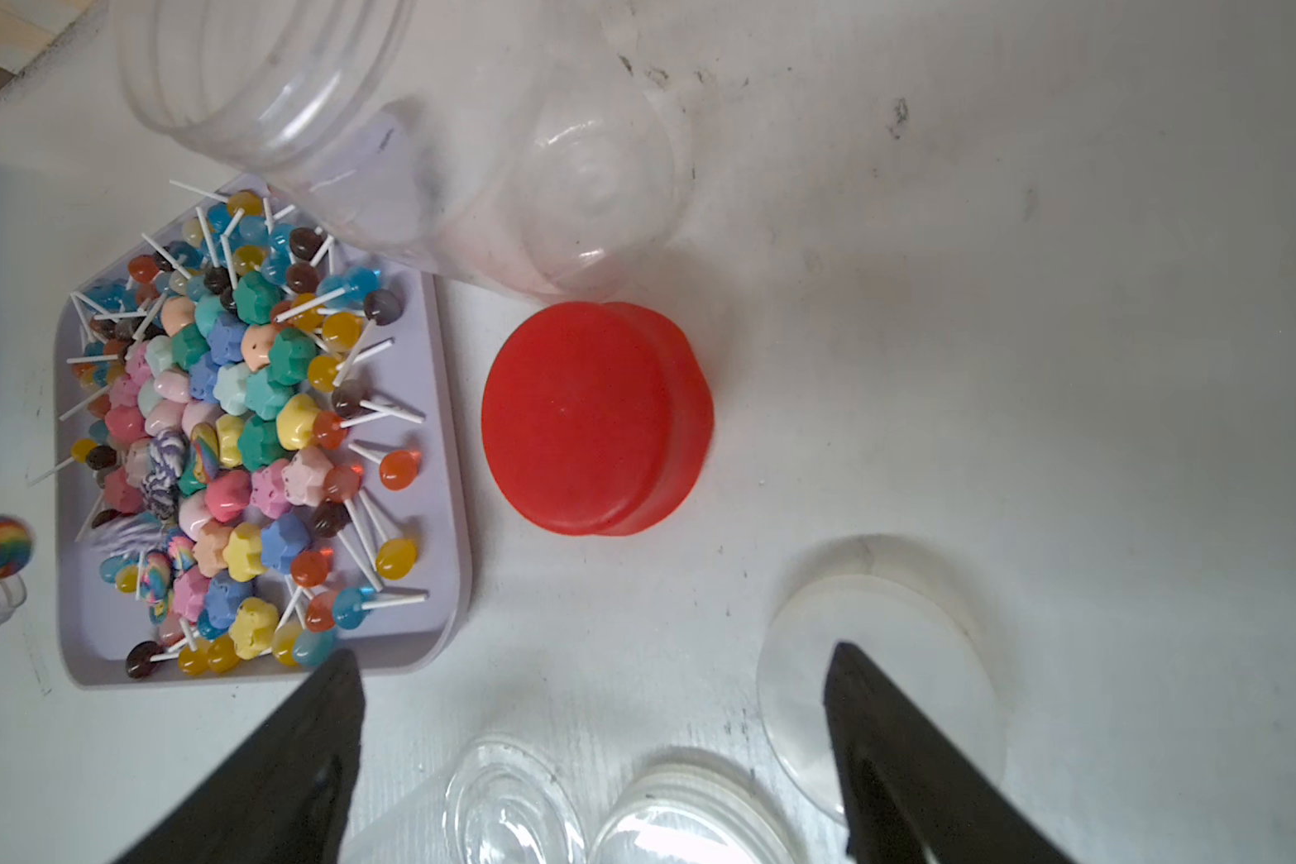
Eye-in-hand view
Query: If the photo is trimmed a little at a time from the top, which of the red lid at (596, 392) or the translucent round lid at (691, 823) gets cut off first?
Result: the red lid
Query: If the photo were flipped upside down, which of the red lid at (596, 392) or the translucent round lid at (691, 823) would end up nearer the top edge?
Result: the translucent round lid
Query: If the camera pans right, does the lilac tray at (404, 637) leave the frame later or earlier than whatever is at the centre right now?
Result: earlier
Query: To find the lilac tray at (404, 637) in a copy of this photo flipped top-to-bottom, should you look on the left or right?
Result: left
